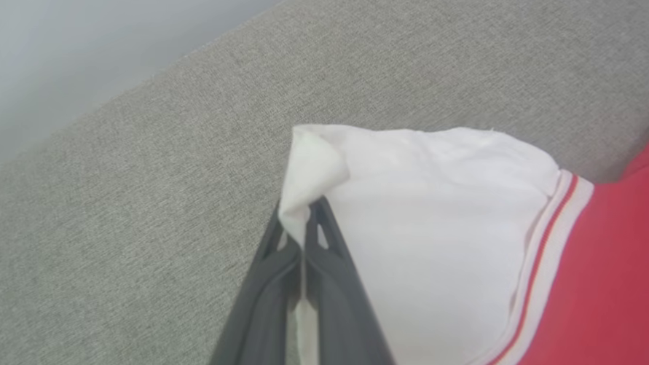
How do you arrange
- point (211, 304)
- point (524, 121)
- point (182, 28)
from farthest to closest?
point (182, 28), point (524, 121), point (211, 304)

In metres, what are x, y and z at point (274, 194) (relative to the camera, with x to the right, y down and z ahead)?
(-0.028, 0.006, 0.196)

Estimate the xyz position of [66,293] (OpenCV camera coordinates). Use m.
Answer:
(-0.137, 0.059, 0.184)

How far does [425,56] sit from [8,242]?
0.28 m

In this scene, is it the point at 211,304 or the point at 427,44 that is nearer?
the point at 211,304

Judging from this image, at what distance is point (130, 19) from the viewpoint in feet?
1.17

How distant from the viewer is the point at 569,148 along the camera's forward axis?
19.4 centimetres

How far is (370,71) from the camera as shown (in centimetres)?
22.5

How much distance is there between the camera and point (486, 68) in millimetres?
219

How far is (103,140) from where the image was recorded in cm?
22.5

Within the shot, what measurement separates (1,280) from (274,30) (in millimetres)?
228

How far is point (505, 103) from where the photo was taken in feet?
0.68

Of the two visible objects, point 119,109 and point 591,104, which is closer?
point 591,104

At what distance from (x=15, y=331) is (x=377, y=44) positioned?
0.27 metres

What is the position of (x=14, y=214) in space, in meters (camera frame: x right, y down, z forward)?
(-0.189, 0.020, 0.207)

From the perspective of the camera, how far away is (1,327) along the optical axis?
0.589ft

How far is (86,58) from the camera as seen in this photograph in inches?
14.54

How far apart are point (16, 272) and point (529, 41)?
0.34 metres

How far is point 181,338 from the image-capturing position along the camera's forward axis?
6.74 inches

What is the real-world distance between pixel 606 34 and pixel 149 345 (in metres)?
0.32

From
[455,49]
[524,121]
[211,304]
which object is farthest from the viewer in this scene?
[455,49]

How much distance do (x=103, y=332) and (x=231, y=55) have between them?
0.609ft

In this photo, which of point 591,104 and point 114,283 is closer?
point 114,283
